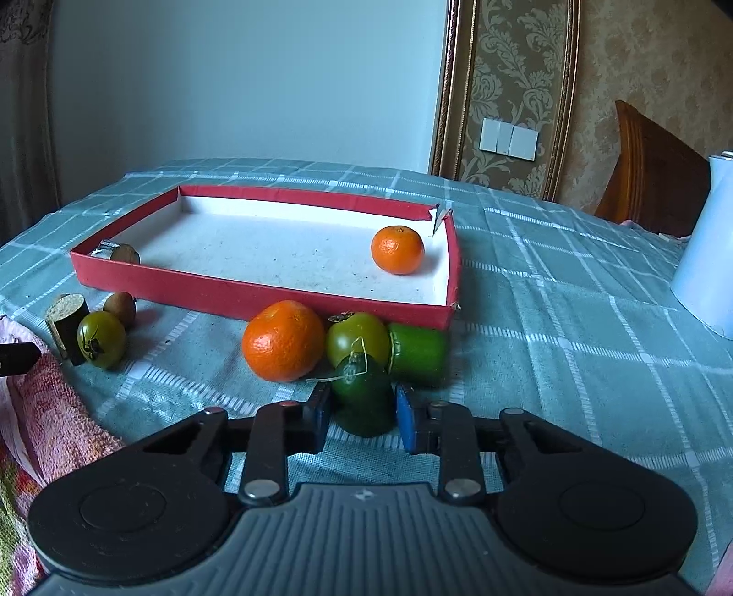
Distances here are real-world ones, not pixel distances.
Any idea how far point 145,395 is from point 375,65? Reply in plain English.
Best guess: 906 millimeters.
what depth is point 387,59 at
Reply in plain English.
Approximately 731 millimeters.
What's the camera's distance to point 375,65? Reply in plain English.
It's roughly 739 millimeters from the lens.
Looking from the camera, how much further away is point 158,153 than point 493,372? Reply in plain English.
Around 611 millimeters deeper.
